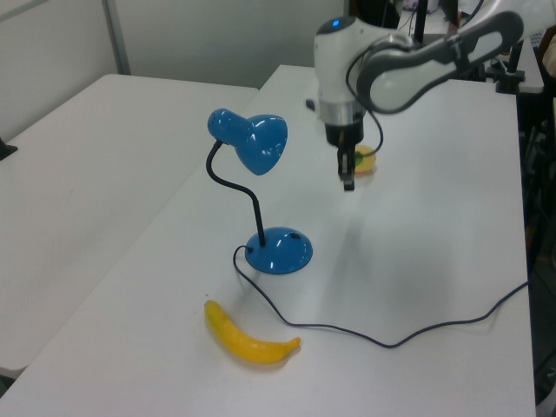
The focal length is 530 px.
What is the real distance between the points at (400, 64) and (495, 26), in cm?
14.5
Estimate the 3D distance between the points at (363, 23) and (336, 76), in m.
0.096
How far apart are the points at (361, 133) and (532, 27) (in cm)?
33.7
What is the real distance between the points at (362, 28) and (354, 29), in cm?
1.7
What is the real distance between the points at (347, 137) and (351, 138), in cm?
0.8
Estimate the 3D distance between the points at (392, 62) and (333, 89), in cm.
14.6
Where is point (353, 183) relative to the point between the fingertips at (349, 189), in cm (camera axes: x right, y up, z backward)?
0.5, 1.2, 2.0
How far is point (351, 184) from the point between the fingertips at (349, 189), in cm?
2.8
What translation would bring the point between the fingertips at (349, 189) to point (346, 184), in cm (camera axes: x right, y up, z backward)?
-1.0, 1.0, 2.4
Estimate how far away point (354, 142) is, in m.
1.015
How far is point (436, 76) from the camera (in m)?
0.825
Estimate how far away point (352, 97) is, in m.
0.951
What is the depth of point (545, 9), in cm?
79.0
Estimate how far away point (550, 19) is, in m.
0.804
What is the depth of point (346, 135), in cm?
100.3
